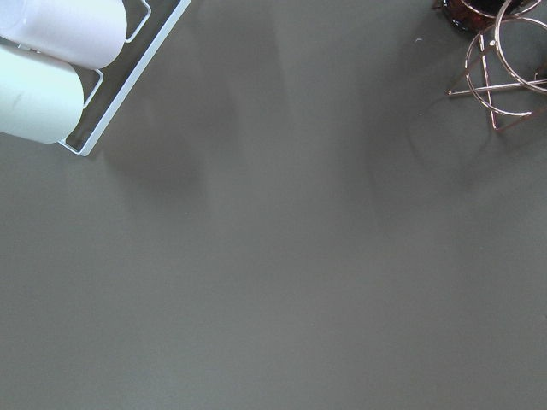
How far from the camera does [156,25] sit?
1.393ft

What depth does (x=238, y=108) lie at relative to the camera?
0.417 metres

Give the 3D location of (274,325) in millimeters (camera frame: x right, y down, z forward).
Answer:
(1, 121, 404)

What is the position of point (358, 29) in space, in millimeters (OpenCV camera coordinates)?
(87, -183, 408)

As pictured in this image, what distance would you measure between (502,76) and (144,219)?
39.1cm

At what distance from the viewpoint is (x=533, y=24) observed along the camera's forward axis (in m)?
0.391

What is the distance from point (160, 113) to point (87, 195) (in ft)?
0.387

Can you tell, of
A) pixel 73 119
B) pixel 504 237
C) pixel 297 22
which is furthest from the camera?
pixel 297 22

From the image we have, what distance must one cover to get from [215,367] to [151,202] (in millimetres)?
185

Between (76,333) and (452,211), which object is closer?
(452,211)

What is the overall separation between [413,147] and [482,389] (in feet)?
0.804

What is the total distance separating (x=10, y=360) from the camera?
1.404 feet

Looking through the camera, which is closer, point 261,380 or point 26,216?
point 261,380

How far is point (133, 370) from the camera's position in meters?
0.415

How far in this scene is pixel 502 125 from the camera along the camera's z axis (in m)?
0.392

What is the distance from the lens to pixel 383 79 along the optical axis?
0.404 m

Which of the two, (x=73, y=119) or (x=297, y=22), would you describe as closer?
(x=73, y=119)

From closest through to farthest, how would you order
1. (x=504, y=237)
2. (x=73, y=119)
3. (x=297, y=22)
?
1. (x=73, y=119)
2. (x=504, y=237)
3. (x=297, y=22)

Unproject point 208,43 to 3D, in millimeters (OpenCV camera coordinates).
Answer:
(-70, -175, 422)

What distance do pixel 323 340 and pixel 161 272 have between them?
18.0cm

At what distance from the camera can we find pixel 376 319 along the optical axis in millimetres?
395

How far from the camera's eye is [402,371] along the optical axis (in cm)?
39.1

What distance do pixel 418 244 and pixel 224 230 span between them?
0.643 feet
